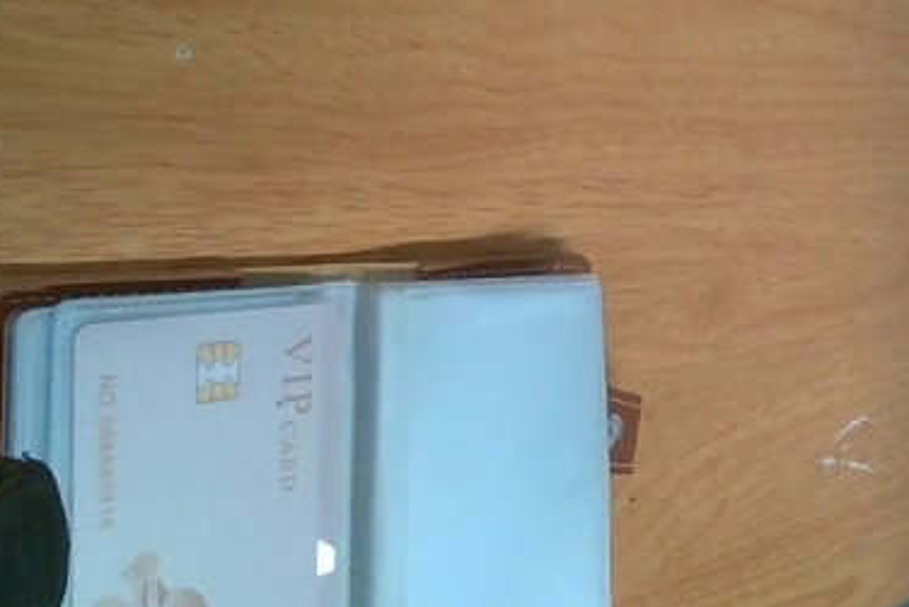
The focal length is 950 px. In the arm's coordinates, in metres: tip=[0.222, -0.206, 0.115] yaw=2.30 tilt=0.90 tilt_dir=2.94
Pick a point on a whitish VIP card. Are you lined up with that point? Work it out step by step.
Whitish VIP card: pixel (206, 443)
Going straight down, the gripper lands at: (110, 385)
Gap right in the picture ≈ 0.018 m
Gap up in the picture ≈ -0.012 m
Picture right, in the arm's axes = (cos(yaw), sin(yaw)) = (cos(2.30), sin(2.30)) = (-0.666, 0.746)
Picture up, in the arm's axes = (-sin(yaw), cos(yaw)) = (-0.746, -0.666)
Move = gap right × picture right + gap up × picture up = 0.018 × (-0.666, 0.746) + (-0.012) × (-0.746, -0.666) = (-0.003, 0.021) m
Goal = tip + move = (0.222, -0.206) + (-0.003, 0.021) = (0.219, -0.185) m
Length of the move = √((-0.003)² + 0.021²) = 0.021 m
Lined up (within 0.02 m)? 0.021 ≥ 0.02, so no
